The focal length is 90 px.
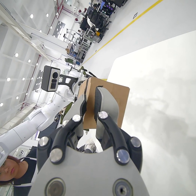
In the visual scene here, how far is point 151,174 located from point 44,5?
22.799 feet

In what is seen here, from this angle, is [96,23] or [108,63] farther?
[96,23]

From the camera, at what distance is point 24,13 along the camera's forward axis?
3129 millimetres

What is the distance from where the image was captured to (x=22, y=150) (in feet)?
12.220

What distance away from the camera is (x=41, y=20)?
13.906 ft

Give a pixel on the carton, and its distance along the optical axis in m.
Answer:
[118, 96], 0.166 m

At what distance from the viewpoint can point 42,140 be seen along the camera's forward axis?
69 millimetres

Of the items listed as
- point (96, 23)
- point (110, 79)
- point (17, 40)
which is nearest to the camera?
point (110, 79)

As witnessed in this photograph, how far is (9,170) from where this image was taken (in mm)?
534

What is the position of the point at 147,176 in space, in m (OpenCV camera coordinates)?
(0.146, 0.230, 0.255)

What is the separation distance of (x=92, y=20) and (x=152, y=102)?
328.0 cm

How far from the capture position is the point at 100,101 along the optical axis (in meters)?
0.107

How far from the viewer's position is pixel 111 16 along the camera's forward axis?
3.176 meters

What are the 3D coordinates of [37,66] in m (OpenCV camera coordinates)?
(-3.987, -2.056, 5.420)

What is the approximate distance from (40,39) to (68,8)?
2978mm

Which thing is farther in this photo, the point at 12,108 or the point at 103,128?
the point at 12,108

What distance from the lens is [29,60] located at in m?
4.773
